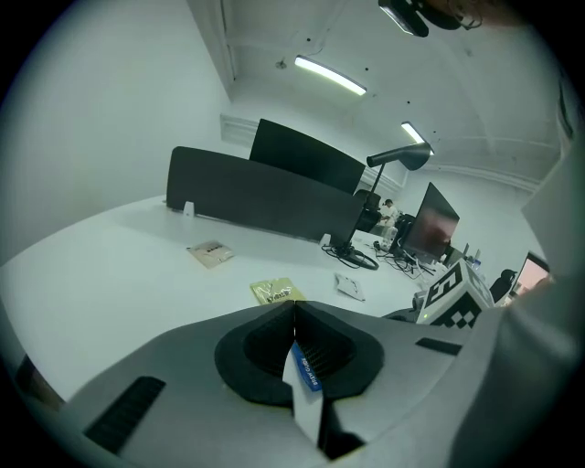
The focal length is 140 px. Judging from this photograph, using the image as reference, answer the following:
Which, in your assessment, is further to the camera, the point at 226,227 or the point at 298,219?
the point at 298,219

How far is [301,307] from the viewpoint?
95mm

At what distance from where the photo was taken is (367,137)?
2971 mm

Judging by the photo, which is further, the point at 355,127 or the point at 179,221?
the point at 355,127

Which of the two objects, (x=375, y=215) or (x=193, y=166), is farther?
(x=375, y=215)

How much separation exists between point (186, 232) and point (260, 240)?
9.47 inches

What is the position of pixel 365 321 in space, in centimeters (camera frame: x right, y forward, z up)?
(4.2, 6.8, -5.2)

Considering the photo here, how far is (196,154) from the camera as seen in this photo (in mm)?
392

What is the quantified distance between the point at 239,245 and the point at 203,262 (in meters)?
0.132

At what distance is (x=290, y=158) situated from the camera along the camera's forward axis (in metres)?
0.606

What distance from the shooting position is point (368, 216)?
5.266ft

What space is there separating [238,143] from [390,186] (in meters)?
4.422

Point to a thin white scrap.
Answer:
[306,385]

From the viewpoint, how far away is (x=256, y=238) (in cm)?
47.6

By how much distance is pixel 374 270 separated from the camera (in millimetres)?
526

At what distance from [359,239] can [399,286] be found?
1.775 feet

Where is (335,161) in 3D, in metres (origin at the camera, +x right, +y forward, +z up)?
(0.215, 0.658, 0.377)

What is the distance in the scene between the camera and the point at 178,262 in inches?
9.41
